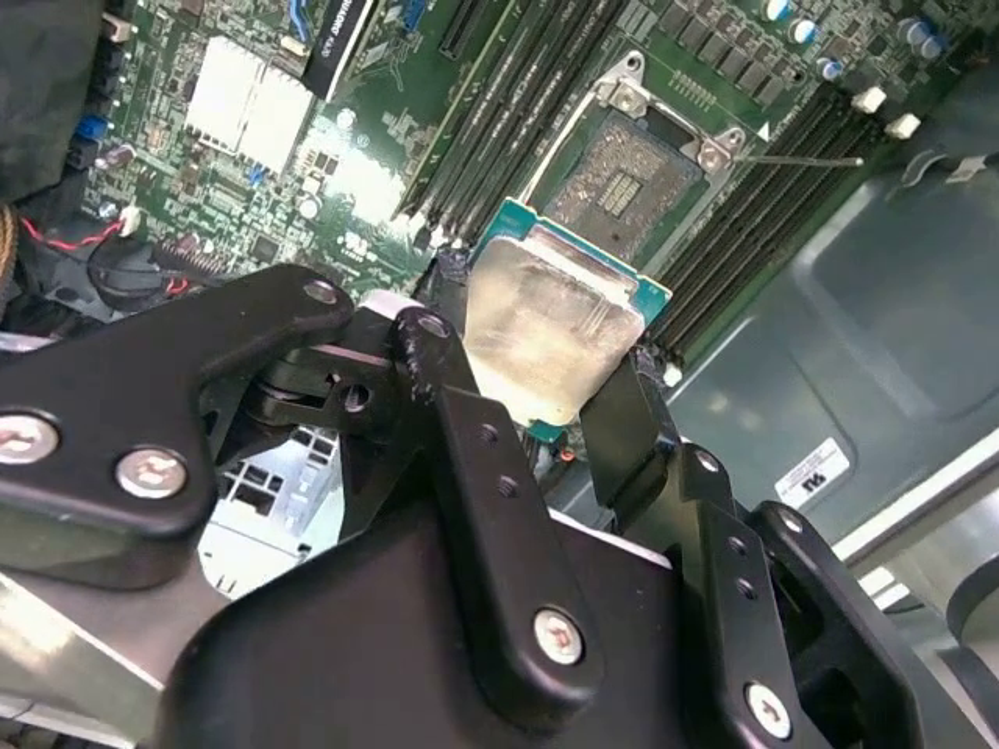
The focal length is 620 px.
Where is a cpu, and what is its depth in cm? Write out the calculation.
Location: (548, 320)
Endpoints: (469, 278), (613, 368)
Span in the image = sqrt((613 - 469)^2 + (368 - 278)^2) = 170 px
Real span ≈ 4.1 cm
Distance from the camera = focal length * real span / span in the image = 620 * 4.1 / 170 = 15.0 cm
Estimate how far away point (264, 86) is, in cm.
25.5
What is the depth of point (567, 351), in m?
0.147
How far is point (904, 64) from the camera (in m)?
0.252
